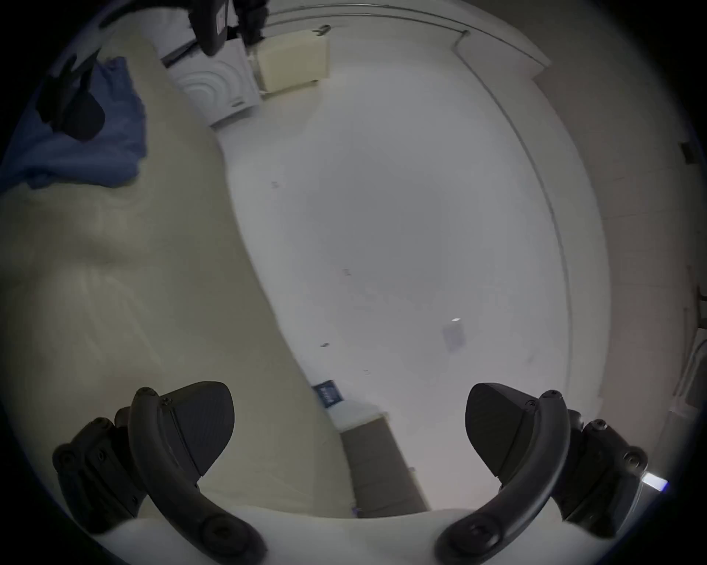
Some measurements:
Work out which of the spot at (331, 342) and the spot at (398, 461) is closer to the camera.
The spot at (398, 461), by the look of it.
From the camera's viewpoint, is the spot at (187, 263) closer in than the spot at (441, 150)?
Yes
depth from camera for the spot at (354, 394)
Looks like 1171 millimetres.
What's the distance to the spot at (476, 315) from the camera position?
That's 1288 millimetres.
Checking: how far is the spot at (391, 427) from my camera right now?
I'd estimate 1212 millimetres.
